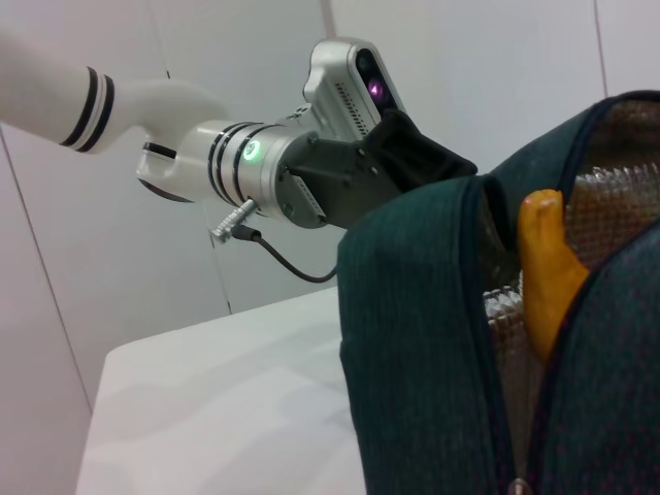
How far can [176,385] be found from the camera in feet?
1.88

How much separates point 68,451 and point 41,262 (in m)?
0.44

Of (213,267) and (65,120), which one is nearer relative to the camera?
(65,120)

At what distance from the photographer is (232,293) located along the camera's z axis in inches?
58.74

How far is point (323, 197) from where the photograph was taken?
33.8 cm

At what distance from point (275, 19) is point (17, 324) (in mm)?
876

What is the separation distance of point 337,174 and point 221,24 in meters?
1.19

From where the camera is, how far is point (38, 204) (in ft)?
4.45

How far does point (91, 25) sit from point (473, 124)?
880 mm

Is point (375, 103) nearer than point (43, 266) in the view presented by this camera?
Yes

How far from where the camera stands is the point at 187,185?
43.3 centimetres

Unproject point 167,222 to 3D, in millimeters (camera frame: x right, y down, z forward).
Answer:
(-386, -62, 1425)

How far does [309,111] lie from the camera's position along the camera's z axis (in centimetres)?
39.1

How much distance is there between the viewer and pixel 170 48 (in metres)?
1.37

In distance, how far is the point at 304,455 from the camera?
16.47 inches

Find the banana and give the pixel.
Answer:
[542,258]

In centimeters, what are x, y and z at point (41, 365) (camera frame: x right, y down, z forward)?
(-65.4, 25.7, 139.7)

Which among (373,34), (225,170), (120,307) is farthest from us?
(120,307)
